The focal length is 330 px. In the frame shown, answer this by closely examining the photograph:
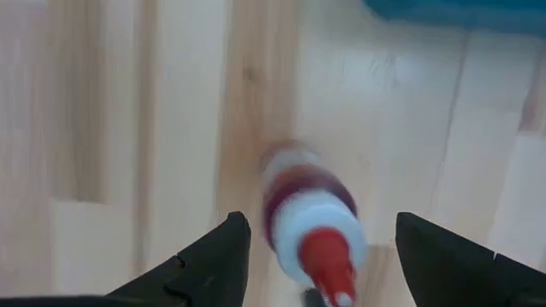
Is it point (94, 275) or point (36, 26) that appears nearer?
point (36, 26)

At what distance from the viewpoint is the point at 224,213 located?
0.641 feet

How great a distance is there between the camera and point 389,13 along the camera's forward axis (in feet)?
0.52

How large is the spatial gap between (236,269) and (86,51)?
0.489ft

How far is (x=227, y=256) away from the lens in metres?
0.08

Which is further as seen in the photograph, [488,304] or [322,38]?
[322,38]

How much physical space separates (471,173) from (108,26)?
221mm

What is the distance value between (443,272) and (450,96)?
0.467 feet

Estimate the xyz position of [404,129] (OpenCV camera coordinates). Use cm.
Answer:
(7.7, -1.4, 19.0)

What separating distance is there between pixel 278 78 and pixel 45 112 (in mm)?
124

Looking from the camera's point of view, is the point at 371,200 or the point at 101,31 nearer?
the point at 101,31

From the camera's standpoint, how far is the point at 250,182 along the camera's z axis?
0.631ft

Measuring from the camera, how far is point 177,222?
7.69 inches

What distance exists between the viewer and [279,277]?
205mm

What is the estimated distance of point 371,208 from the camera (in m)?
0.20

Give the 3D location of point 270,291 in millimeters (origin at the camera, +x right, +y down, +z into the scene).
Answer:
(-1, 87, 207)

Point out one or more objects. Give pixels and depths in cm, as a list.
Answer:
- red-topped bottle (311,222): 9.5 cm

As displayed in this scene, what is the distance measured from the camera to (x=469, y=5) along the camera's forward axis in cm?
11.6
